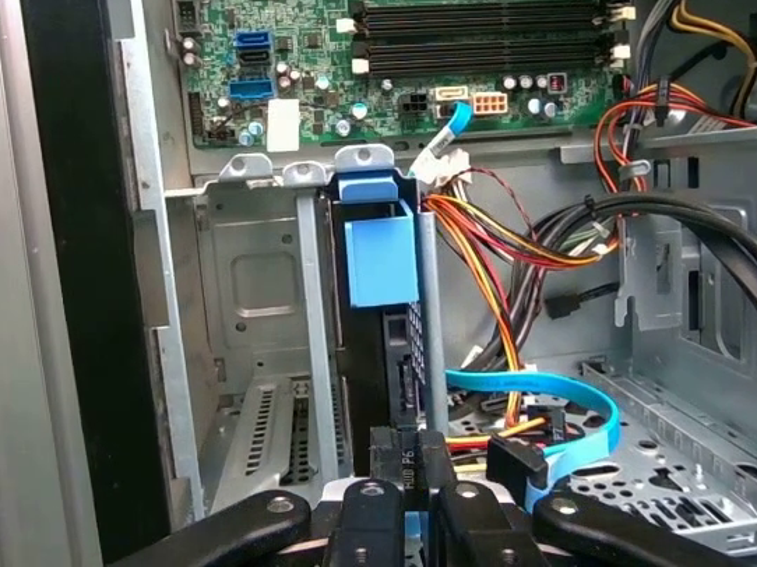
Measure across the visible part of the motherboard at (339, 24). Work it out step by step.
True size ≈ 23.7 cm
Edges: (176, 24), (622, 24)
Apparent size = 622 − 176 = 446 px
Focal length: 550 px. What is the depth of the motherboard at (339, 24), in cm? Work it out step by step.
Depth = focal length × true size / apparent size = 550 × 23.7 / 446 = 29.2 cm
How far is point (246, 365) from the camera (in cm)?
31.7
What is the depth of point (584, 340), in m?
0.34
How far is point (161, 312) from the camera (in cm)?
14.9
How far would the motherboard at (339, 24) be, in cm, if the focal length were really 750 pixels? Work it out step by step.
Depth = focal length × true size / apparent size = 750 × 23.7 / 446 = 39.9 cm
